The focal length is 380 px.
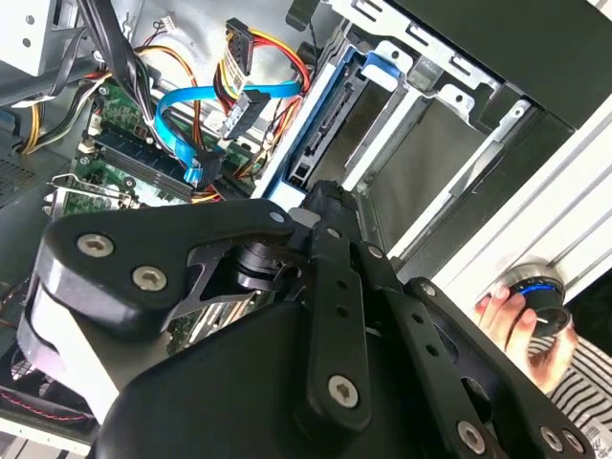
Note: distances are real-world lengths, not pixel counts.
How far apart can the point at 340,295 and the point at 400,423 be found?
0.028 meters

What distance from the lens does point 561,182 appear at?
1.185 feet

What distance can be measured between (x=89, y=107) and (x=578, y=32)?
13.63 inches

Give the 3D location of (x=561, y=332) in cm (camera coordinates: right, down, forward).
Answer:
(27.3, 11.1, 39.8)

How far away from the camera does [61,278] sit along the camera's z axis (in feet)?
0.211

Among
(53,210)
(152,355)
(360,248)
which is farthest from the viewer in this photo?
(53,210)

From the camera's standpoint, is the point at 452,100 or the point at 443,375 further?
the point at 452,100

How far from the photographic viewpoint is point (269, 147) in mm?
278

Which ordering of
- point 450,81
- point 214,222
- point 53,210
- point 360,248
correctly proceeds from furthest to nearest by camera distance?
point 53,210
point 450,81
point 360,248
point 214,222

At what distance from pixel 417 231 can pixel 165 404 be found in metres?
0.165

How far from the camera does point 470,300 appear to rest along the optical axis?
44.0 centimetres

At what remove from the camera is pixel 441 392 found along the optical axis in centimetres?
7.2

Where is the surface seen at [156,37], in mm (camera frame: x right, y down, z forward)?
(-118, -152, 301)

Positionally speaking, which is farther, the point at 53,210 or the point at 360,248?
the point at 53,210

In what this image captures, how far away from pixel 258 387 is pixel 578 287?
48.5 centimetres

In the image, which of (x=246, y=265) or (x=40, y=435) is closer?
(x=246, y=265)

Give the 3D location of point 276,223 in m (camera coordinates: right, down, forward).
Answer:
(-0.008, -0.001, 0.114)

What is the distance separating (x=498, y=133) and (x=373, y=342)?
0.421ft

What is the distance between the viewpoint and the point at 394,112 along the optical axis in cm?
18.0

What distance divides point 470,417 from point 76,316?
0.073m

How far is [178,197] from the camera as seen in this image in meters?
0.357

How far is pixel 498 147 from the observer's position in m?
0.171

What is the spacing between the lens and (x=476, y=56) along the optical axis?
14.8 centimetres
